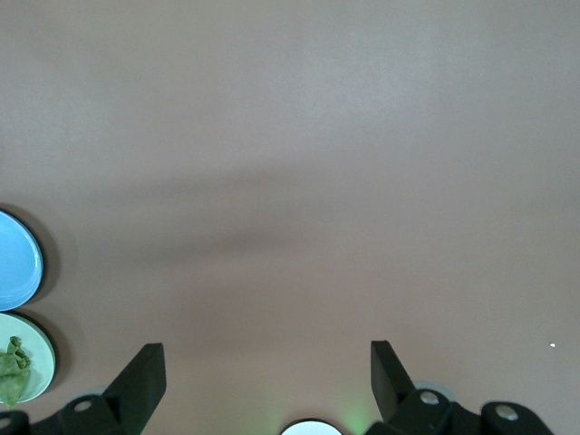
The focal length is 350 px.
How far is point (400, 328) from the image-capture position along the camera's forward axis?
0.647m

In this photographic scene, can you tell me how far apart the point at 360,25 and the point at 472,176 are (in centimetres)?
29.9

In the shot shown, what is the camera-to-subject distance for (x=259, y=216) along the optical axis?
602 mm

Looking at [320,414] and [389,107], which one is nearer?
[389,107]

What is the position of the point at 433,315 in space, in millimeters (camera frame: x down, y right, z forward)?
(177, 259, 639)

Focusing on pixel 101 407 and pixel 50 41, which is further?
pixel 50 41

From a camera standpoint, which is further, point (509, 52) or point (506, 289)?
point (506, 289)

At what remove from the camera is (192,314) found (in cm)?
65.2

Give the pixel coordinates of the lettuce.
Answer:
[12,362]

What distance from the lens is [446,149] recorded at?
1.857ft

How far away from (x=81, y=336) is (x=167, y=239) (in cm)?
27.3

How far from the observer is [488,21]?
0.519 m

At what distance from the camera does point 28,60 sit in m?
0.551

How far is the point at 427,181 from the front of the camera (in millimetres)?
580

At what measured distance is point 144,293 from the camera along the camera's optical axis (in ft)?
2.113

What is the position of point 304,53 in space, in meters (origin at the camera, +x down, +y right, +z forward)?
(-0.255, 0.019, 0.536)

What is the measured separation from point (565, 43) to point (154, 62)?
62.8 cm

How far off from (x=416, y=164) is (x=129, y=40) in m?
0.495
